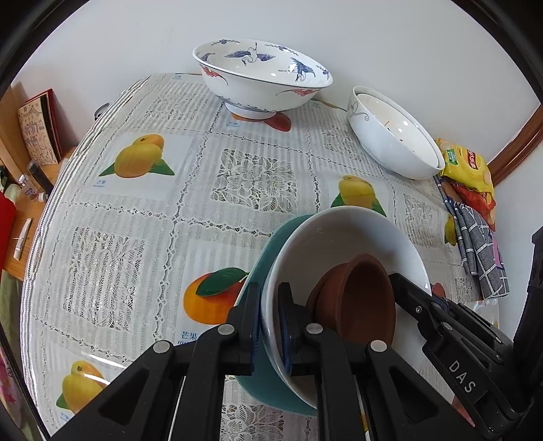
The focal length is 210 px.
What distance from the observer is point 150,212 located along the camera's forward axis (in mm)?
160

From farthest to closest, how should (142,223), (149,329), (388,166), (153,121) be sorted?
(388,166) → (153,121) → (142,223) → (149,329)

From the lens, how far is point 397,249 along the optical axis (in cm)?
13.1

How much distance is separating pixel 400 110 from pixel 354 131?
6.47 inches

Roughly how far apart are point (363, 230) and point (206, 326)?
130 millimetres

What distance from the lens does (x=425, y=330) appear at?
0.294 feet

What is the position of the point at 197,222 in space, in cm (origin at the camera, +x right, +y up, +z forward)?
(-5.9, 1.2, 16.8)

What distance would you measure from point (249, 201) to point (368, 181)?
0.536ft

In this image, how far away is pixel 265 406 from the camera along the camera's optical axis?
4.80 inches

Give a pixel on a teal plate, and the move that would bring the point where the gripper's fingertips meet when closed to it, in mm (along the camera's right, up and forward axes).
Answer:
[267, 247], offset (0, 28, 2)

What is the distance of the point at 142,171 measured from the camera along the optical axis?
6.83 inches

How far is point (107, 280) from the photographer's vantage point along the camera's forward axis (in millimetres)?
129

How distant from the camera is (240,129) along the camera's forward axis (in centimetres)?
22.8

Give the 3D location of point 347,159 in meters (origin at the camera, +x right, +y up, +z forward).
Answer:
(0.108, 0.104, 0.257)

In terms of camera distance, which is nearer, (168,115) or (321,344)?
(321,344)

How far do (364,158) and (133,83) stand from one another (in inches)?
16.30

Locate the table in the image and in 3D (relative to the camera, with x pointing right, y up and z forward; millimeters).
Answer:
(135, 221), at (-114, 13, 154)

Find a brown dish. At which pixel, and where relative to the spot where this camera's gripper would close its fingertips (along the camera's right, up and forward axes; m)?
(359, 301), offset (0.061, -0.009, -0.006)

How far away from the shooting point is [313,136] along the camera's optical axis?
259 millimetres

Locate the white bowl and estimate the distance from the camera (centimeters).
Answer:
[343,237], 13.1 centimeters

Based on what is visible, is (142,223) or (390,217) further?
(390,217)
